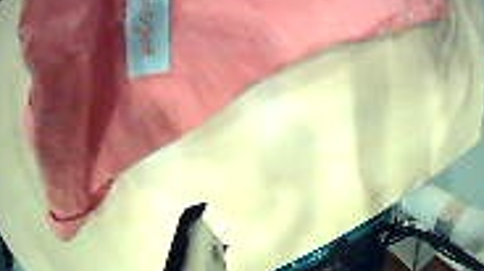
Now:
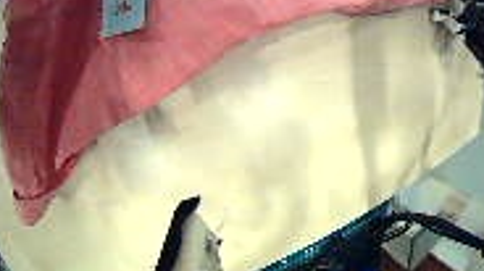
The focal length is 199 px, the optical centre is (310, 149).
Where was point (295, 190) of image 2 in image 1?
[303, 201]
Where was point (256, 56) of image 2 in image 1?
[267, 87]
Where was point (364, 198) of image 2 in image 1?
[365, 209]
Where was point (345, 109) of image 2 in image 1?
[348, 128]
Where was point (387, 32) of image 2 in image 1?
[388, 56]
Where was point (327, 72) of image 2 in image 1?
[331, 97]
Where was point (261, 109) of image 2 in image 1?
[273, 132]
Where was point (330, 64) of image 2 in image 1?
[333, 89]
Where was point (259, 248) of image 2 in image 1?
[269, 252]
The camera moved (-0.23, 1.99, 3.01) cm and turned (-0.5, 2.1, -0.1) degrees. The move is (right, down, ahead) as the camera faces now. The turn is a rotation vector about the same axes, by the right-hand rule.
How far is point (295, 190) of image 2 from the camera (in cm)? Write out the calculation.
Same point in image 1: (303, 201)
Lens distortion: small
Corrected for the turn = (303, 201) rotated by (0.5, -2.1, 0.1) degrees = (296, 199)
Shift in y = 199 - 190 = 9 px, too small to triangulate
Depth by eye ~ 25.8 cm
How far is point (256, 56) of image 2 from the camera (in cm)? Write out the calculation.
Same point in image 1: (267, 87)
Lens distortion: too large to triangulate
Depth by eye ~ 18.1 cm
